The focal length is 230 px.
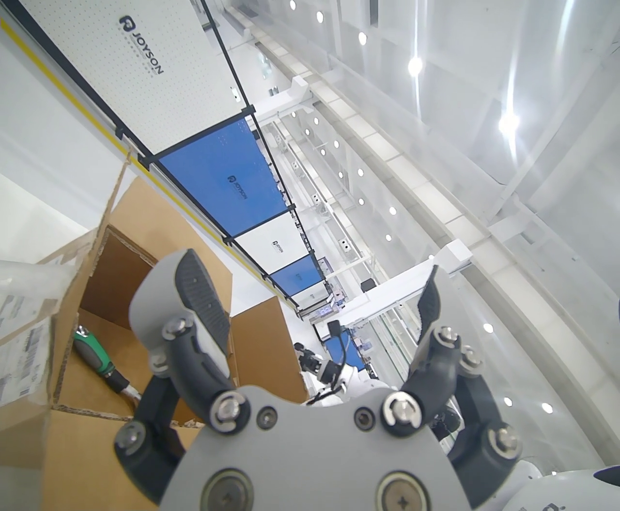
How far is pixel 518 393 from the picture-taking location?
4.621 metres

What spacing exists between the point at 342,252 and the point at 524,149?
5097mm

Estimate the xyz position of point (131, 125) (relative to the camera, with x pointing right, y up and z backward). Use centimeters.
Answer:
(-160.3, 113.8, -191.0)

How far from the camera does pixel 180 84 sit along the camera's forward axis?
1846 mm

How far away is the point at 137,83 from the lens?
1715mm

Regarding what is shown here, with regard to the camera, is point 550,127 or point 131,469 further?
point 550,127

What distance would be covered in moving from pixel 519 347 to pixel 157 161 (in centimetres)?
724.1

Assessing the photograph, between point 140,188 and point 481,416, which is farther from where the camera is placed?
point 140,188

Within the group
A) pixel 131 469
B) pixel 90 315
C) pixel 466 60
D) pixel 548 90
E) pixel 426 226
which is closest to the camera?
pixel 131 469

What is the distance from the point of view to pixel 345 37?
18.187ft

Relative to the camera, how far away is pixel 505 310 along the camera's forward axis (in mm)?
4788

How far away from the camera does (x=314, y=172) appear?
7981 millimetres

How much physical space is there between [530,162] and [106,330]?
5.437 meters

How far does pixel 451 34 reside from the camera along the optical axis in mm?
3631

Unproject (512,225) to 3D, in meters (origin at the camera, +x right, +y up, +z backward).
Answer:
(3.858, 0.599, -4.374)

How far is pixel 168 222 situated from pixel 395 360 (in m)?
7.609

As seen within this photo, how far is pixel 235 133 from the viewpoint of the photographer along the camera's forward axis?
2.343m
